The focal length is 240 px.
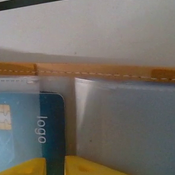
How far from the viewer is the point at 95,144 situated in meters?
0.09

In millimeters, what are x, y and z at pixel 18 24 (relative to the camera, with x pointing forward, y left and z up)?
(100, 31, 28)

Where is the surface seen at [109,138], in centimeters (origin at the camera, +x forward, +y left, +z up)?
(8.5, -0.7, -1.8)

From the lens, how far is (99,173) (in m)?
0.08

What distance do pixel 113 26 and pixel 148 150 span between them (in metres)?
0.04

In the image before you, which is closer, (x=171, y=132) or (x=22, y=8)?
(x=171, y=132)

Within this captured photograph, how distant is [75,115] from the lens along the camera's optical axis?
0.300 ft

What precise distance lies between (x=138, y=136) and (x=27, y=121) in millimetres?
41

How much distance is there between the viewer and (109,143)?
8.5 centimetres

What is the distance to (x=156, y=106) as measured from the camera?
0.08 m

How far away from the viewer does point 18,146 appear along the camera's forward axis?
9.4 cm

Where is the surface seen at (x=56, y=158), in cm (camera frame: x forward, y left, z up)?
(9.3, 1.3, -2.8)

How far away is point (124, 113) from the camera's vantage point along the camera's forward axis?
81mm

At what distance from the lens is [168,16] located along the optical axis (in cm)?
7.6

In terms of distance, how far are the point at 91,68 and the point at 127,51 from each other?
14 mm

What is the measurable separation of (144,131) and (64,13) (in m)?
0.05

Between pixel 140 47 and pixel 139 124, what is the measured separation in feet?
0.08

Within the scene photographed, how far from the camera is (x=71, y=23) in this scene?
8.9 centimetres

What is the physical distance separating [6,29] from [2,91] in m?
0.03
